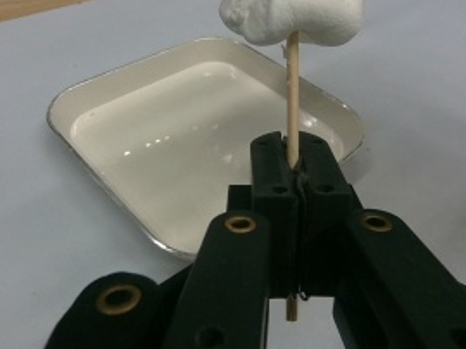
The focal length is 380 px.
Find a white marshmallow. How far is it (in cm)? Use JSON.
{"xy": [277, 4], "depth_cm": 10.1}
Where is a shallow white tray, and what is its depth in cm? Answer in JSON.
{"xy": [159, 121], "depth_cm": 24.3}
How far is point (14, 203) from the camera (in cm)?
19.2
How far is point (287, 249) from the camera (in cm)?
7.9
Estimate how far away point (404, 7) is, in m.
0.41
